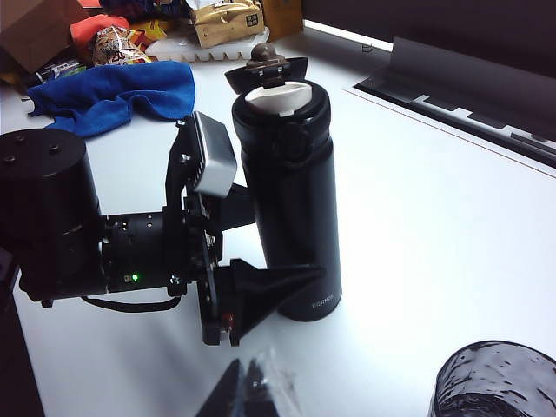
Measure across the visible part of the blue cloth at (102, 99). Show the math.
Physical span ~ 30.8 cm
Endpoints: (30, 114), (193, 82)
Span in the image = sqrt((193 - 30)**2 + (114 - 82)**2) = 166 px
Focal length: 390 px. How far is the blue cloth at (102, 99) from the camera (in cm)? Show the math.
Distance = focal length * physical span / span in the image = 390 * 30.8 / 166 = 72.4 cm
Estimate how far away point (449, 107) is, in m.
0.583
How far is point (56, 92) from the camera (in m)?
0.678
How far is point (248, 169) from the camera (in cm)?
26.5
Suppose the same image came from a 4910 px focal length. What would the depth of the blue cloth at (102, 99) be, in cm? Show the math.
Distance = focal length * physical span / span in the image = 4910 * 30.8 / 166 = 911.0 cm
